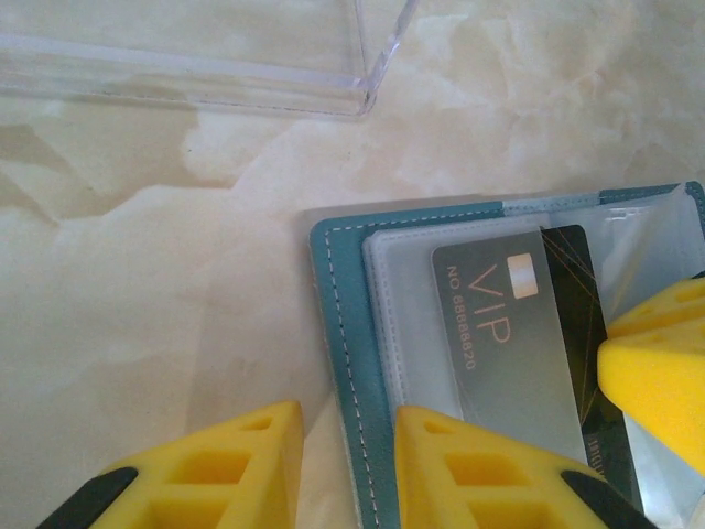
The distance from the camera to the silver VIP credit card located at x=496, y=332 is 11 cm.
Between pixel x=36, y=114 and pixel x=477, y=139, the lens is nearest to pixel x=36, y=114.
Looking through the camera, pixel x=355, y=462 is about 10 cm away.
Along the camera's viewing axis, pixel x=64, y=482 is 8 cm out.
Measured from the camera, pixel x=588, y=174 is 15 cm away.
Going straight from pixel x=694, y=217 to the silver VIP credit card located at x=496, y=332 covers 11 cm.
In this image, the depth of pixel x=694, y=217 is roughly 16 cm.
